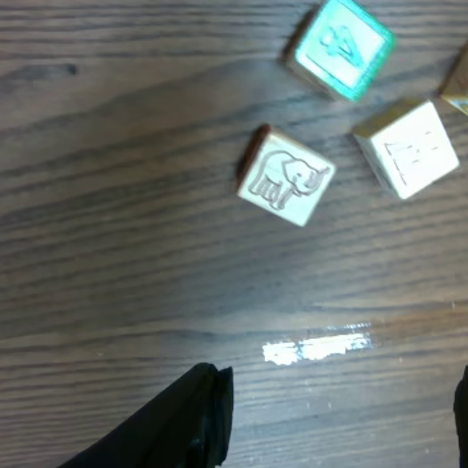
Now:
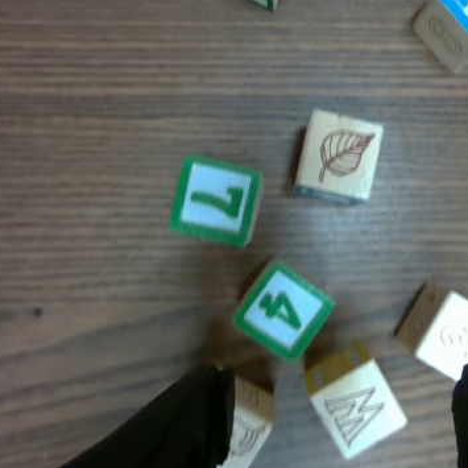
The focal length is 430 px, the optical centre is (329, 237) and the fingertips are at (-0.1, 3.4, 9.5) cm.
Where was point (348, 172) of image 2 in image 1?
out of view
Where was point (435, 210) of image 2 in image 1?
out of view
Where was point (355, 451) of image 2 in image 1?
[411, 191]
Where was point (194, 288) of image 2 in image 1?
[237, 40]
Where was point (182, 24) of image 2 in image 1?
out of view
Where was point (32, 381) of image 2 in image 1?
[80, 147]
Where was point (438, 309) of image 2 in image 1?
out of view
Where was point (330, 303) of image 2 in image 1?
[390, 40]
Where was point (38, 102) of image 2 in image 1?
out of view
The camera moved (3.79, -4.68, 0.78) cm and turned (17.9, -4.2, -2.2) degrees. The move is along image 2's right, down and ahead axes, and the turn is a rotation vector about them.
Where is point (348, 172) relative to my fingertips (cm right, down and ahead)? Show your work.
Match in image 1: out of view, so can't triangulate
Depth ≈ 16.7 cm
Right of the camera = (x − centre x) × depth ÷ focal length = (348 − 329) × 16.7 ÷ 430 = 0.7 cm
Down from the camera = (y − centre y) × depth ÷ focal length = (172 − 237) × 16.7 ÷ 430 = -2.5 cm
Offset = (right, down, depth) − fingertips = (0.7, -2.5, 16.7) − (-0.1, 3.4, 9.5) = (0.8, -5.9, 7.2) cm
Between the fingers? no
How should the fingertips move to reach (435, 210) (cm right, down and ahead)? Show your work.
Match in image 1: out of view, so can't triangulate
Depth ≈ 20.3 cm
Right of the camera = (x − centre x) × depth ÷ focal length = (435 − 329) × 20.3 ÷ 430 = 5.0 cm
Down from the camera = (y − centre y) × depth ÷ focal length = (210 − 237) × 20.3 ÷ 430 = -1.3 cm
Offset = (right, down, depth) − fingertips = (5.0, -1.3, 20.3) − (-0.1, 3.4, 9.5) = (5.1, -4.7, 10.8) cm
Between the fingers? no
